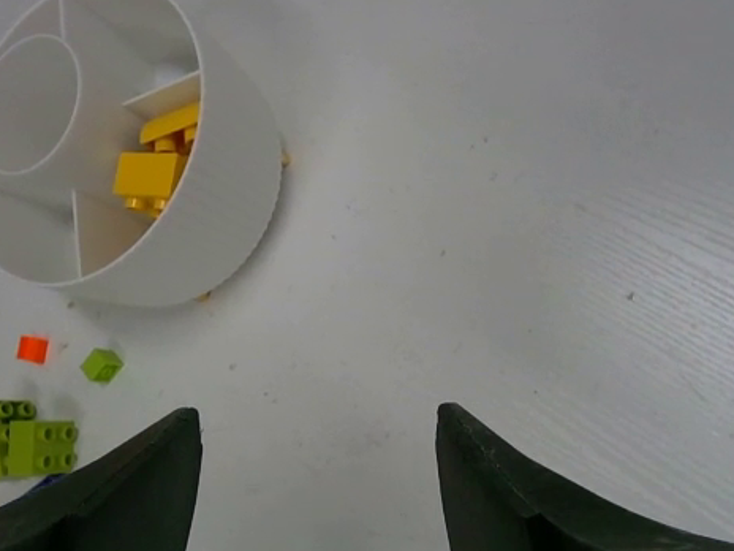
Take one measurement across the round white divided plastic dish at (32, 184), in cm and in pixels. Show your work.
Physical span ≈ 14.6 cm
Edge pixels: (6, 271), (220, 49)
Span in the image = √((220 − 6)² + (271 − 49)²) = 308 px
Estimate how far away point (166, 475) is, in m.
0.119
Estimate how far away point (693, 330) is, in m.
0.263
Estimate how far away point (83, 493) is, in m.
0.092
